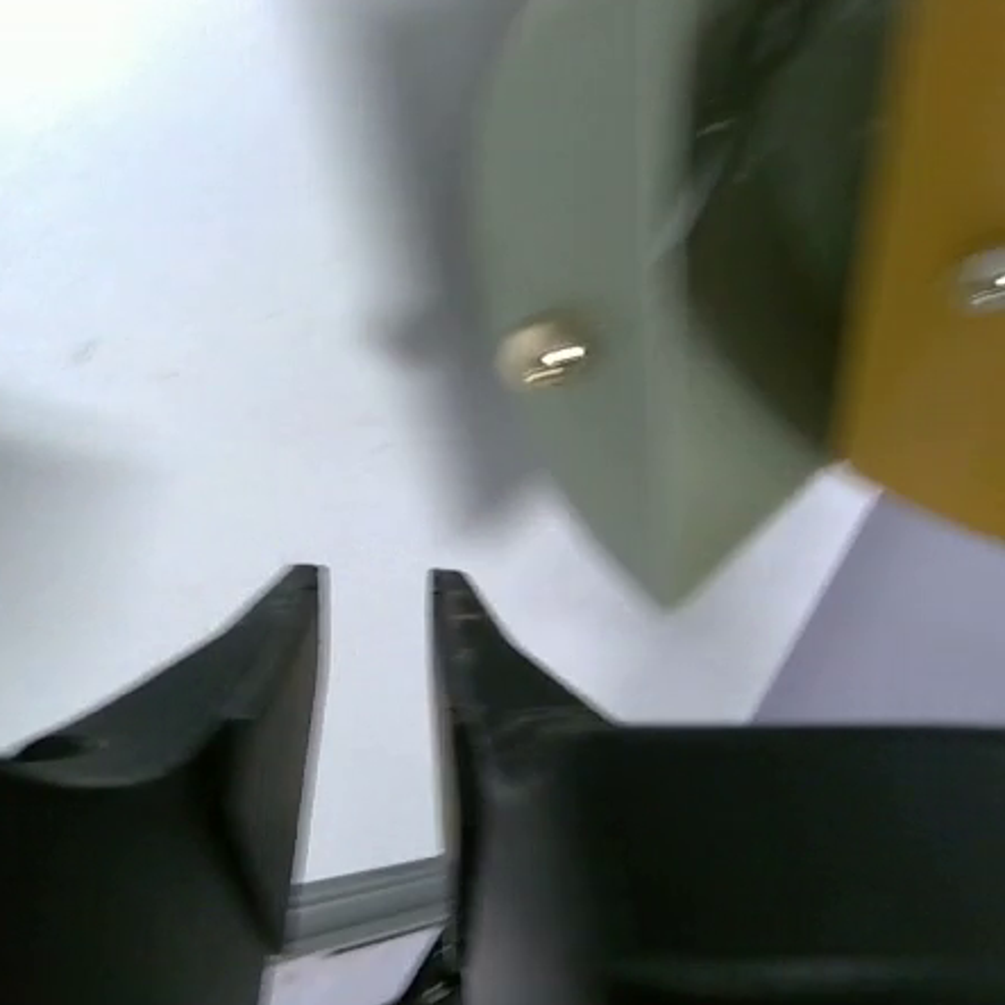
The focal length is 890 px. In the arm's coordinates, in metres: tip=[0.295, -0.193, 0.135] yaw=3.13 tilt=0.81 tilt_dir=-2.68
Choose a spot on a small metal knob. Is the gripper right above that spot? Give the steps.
Small metal knob: at (1001, 277)
Spot straight below the gripper: (70, 371)
Offset right in the image ≈ 0.216 m
Offset up in the image ≈ 0.012 m
Image right, in the arm's axes = (cos(yaw), sin(yaw)) = (cos(3.13), sin(3.13)) = (-1.000, 0.012)
Image up, in the arm's axes = (-sin(yaw), cos(yaw)) = (-0.012, -1.000)
Move = offset right × image right + offset up × image up = 0.216 × (-1.000, 0.012) + 0.012 × (-0.012, -1.000) = (-0.216, -0.009) m
Target = tip + move = (0.295, -0.193) + (-0.216, -0.009) = (0.079, -0.202) m
Distance to move = √((-0.216)² + (-0.009)²) = 0.216 m
Lined up (within 0.02 m)? 0.216 ≥ 0.02, so no
